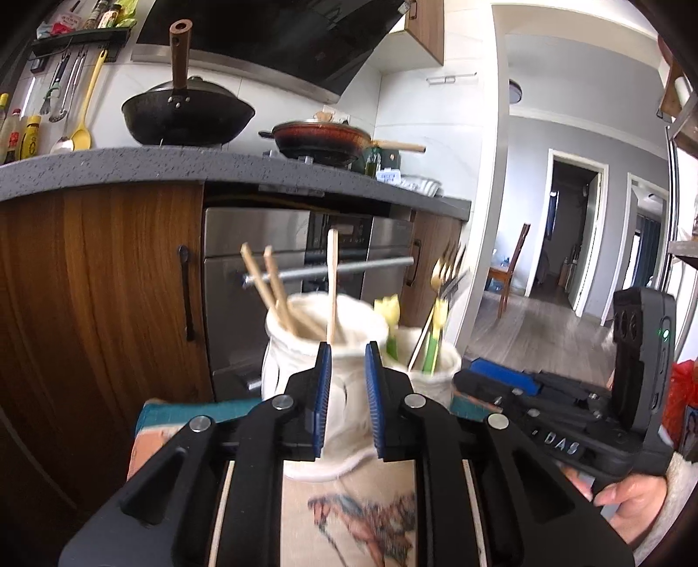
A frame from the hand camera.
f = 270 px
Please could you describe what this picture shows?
A black two-jawed gripper is in front of white pots holding utensils, in a kitchen with wooden cabinets, pans on the counter and a doorway to another room.
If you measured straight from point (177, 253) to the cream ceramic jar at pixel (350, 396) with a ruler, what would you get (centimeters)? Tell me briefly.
It comes to 32.0 centimeters.
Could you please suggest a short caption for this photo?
Gripper facing utensil holders in a kitchen
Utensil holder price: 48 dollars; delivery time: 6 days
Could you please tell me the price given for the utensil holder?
48 dollars
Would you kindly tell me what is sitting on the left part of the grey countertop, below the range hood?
It is a dark wok with a lid and a wooden handle.
